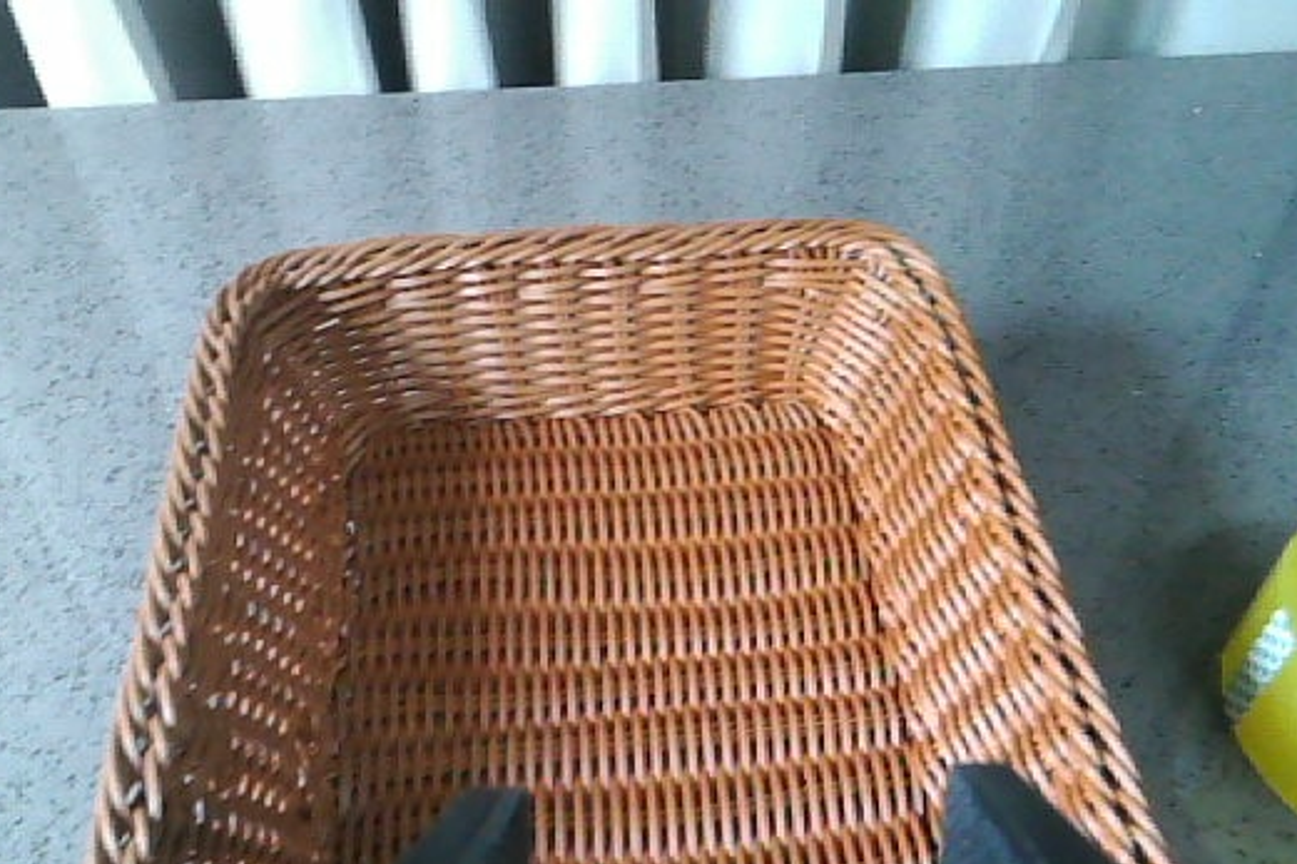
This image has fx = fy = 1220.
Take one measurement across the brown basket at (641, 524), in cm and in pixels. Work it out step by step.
True size: about 24.6 cm
Edge pixels: (120, 707), (1106, 707)
Apparent size = 1106 - 120 = 986 px
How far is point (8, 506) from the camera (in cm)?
42.6
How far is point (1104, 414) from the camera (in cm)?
48.0
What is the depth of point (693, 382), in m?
0.450
